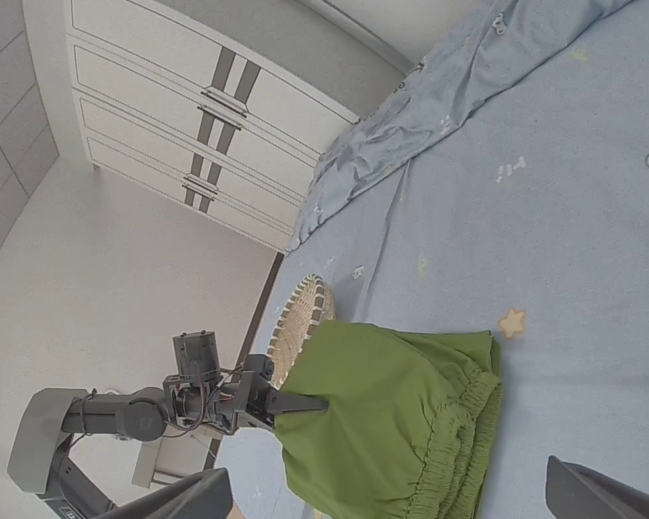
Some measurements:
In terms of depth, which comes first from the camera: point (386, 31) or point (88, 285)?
point (386, 31)
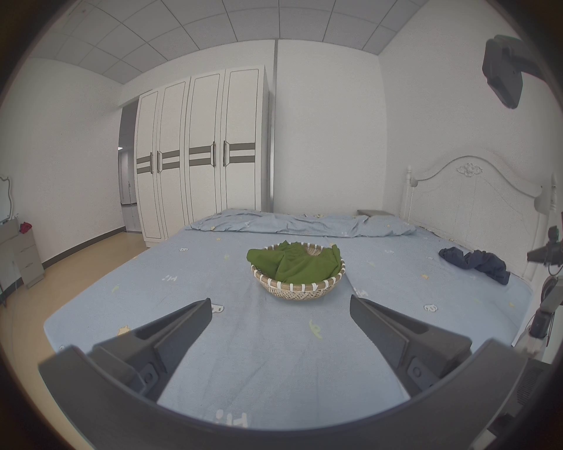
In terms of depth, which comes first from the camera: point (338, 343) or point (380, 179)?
point (338, 343)
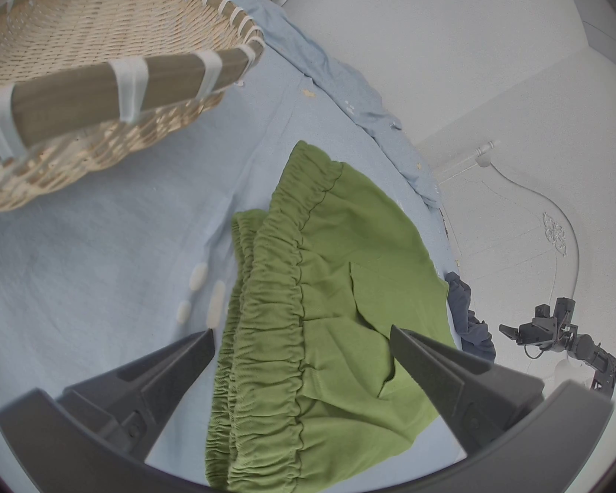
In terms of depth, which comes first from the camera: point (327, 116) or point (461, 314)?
point (327, 116)
